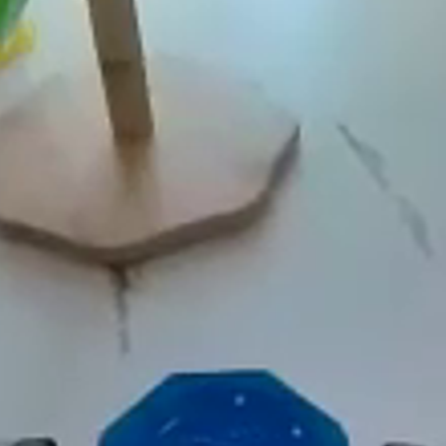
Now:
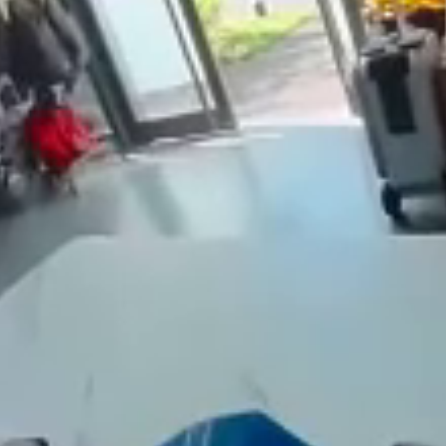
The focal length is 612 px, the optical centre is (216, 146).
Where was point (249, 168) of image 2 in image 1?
out of view
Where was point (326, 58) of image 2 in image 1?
out of view
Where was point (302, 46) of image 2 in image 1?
out of view
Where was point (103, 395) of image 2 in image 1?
out of view
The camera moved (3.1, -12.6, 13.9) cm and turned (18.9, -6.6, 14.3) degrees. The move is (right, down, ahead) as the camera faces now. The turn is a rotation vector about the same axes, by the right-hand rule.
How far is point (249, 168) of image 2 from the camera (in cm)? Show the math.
Same point in image 1: out of view, so can't triangulate
Depth by eye: about 287.9 cm
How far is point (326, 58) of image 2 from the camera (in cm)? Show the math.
Same point in image 1: out of view, so can't triangulate
Depth by eye: about 308.3 cm
